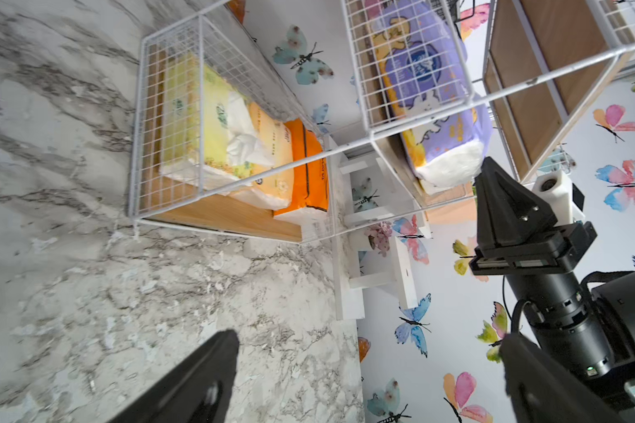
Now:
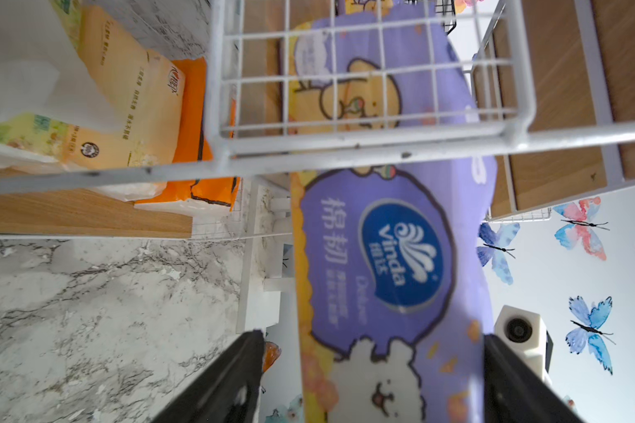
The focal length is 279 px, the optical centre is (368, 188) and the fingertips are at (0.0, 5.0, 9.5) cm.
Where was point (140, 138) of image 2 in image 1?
[277, 171]
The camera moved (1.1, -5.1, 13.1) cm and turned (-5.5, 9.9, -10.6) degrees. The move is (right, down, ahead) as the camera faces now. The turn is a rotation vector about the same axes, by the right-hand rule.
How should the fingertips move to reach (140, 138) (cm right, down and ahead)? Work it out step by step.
In image 1: (277, 171)
Lens distortion: small
Corrected for the turn = (277, 171) rotated by (5.5, -9.9, 10.6) degrees = (226, 119)
Parallax in x = 226 − 140 = 86 px
Pixels from centre = 226 − 368 = -142 px
Depth = (focal length × move right − pixels from centre × move ahead) ÷ parallax = (279 × 1.1 − (-142) × 13.1) ÷ 86 = (306.9 − (-1860.2)) ÷ 86 = 2167.1 ÷ 86 = 25.2 cm
Right of the camera ≈ -20.7 cm
Down from the camera ≈ -4.3 cm
Offset = (right, down, depth) − fingertips = (-20.7, -4.3, 25.2) − (0.0, 5.0, 9.5) = (-20.7, -9.3, 15.7) cm
Between the fingers? no
